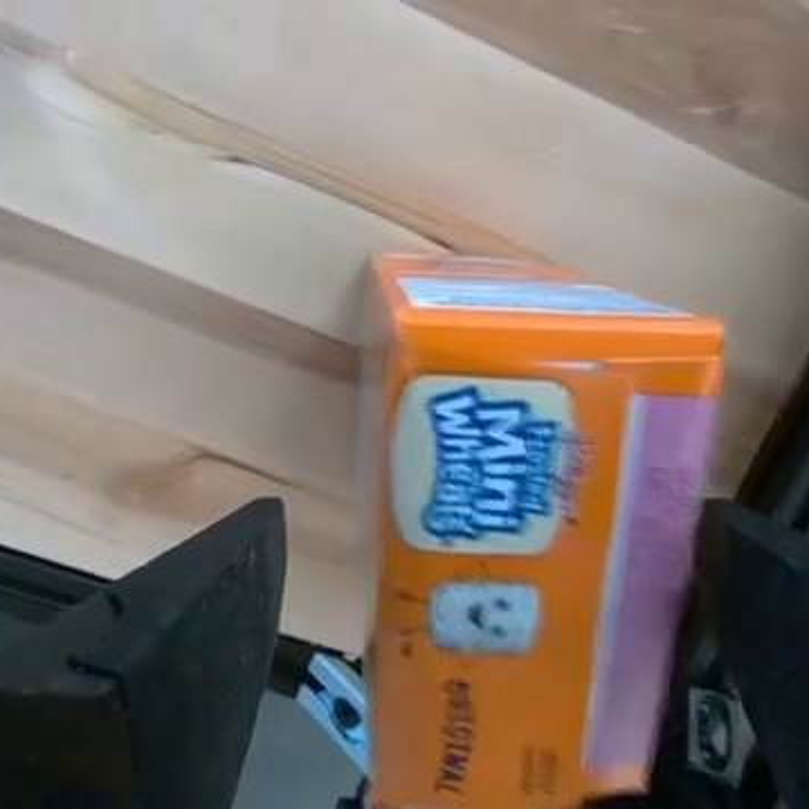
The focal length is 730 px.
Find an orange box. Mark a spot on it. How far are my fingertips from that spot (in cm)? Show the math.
Where the fingertips would meet: at (499, 531), depth ≈ 10.9 cm
Orange box: at (540, 378), depth ≈ 8.8 cm
Forward = object depth - fingertip depth = 8.8 - 10.9 = -2.1 cm
Right of the fingertips ≈ 0.3 cm
Down from the fingertips ≈ -2.2 cm
Total distance = √(forward² + right² + down²) = √((-2.1)² + 0.3² + (-2.2)²) = 3.1 cm
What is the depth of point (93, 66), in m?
0.188
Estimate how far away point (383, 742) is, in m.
0.101
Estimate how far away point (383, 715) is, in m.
0.100
